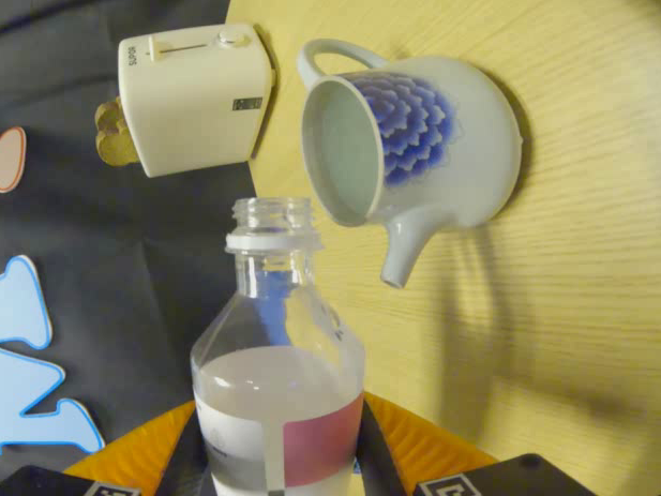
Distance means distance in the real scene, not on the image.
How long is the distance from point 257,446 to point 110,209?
1.567 ft

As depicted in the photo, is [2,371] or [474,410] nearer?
[474,410]

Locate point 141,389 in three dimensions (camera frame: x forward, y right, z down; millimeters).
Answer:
(410, -271, 241)

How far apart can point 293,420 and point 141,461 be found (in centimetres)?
5.4

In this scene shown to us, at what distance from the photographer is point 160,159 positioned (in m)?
0.38

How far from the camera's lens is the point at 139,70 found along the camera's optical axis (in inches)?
9.64

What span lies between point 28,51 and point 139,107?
527 mm

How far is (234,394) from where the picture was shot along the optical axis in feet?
0.31

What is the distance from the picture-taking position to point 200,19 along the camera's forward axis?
1.745ft

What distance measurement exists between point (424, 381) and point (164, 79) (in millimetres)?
374

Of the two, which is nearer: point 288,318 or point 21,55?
point 288,318

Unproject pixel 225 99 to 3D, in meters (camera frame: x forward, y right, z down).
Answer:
(0.305, -0.100, -0.173)

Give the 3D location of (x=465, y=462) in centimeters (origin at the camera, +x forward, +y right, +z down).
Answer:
(8.5, 4.8, 7.7)

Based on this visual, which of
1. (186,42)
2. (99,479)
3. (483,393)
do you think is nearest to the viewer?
(99,479)

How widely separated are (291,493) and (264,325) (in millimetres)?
79

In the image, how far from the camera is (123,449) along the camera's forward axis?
8.2 centimetres

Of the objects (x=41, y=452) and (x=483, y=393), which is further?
(x=41, y=452)

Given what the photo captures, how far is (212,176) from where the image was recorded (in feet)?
1.65

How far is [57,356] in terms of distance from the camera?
0.37 meters

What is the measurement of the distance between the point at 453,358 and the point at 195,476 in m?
0.18

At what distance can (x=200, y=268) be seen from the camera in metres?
0.48

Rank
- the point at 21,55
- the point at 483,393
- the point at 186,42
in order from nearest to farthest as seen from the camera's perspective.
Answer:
the point at 483,393 → the point at 186,42 → the point at 21,55

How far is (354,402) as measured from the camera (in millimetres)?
108
